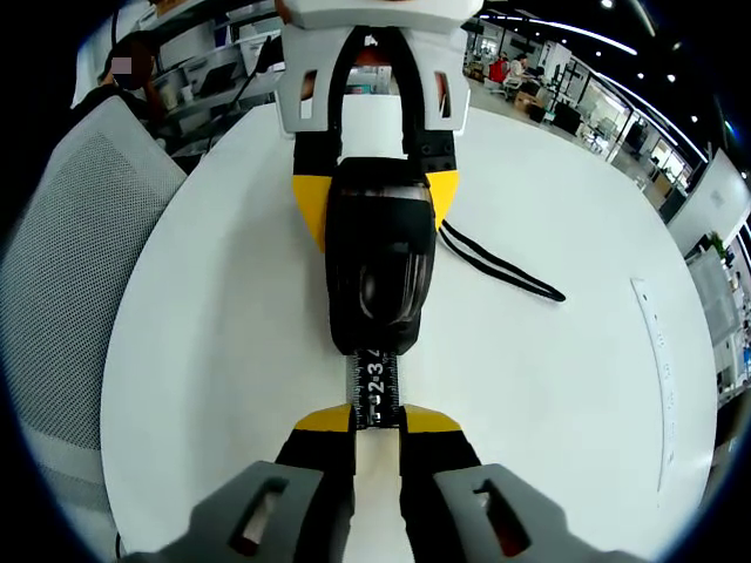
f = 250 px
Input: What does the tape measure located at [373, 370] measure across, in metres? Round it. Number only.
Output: 0.02
